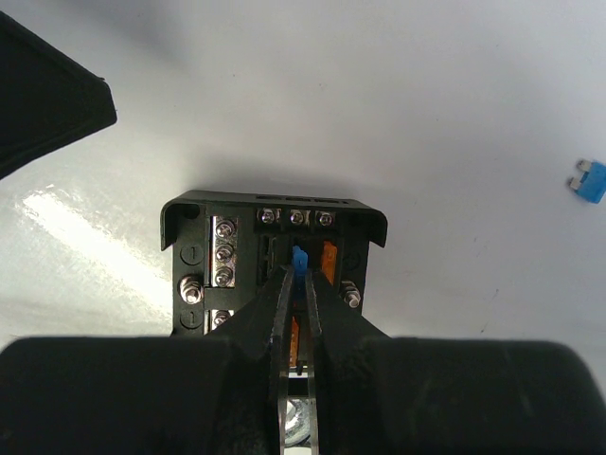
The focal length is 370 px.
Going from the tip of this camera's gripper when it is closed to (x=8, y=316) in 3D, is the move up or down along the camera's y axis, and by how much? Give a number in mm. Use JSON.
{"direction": "down", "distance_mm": 21}

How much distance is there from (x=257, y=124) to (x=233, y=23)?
0.137 ft

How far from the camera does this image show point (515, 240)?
0.192 metres

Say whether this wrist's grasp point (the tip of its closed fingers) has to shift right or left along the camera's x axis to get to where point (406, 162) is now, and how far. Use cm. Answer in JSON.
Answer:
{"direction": "right", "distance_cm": 5.3}

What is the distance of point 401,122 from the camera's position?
6.75 inches

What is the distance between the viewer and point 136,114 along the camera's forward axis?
0.512ft

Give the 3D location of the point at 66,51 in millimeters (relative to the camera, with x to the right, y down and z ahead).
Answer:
(-96, -72, 148)

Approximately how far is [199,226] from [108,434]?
123 mm

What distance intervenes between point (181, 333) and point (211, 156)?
77 mm

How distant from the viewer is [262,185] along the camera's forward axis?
16.9 centimetres

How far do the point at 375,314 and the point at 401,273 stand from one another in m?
0.025

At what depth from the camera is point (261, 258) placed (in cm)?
15.1

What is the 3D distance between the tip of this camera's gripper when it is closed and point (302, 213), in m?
0.025

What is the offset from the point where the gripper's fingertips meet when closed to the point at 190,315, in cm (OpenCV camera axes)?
(-4.2, 1.7, 0.5)

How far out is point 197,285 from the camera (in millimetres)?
151

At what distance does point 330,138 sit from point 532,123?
10.1 cm

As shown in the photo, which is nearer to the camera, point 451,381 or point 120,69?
point 451,381

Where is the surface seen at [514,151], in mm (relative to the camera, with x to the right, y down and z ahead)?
(103, -39, 182)

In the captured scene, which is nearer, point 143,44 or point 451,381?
point 451,381

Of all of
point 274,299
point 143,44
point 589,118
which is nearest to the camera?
point 274,299

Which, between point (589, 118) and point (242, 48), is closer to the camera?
point (242, 48)

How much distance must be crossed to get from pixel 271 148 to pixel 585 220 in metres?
0.170

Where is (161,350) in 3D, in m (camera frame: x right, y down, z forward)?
(-0.013, 0.011, 0.033)

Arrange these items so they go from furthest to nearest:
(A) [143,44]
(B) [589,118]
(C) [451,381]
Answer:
(B) [589,118], (A) [143,44], (C) [451,381]

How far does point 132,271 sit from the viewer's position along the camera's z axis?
17.0 cm

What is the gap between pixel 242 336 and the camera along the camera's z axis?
0.078 metres

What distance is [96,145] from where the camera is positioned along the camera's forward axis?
0.514ft
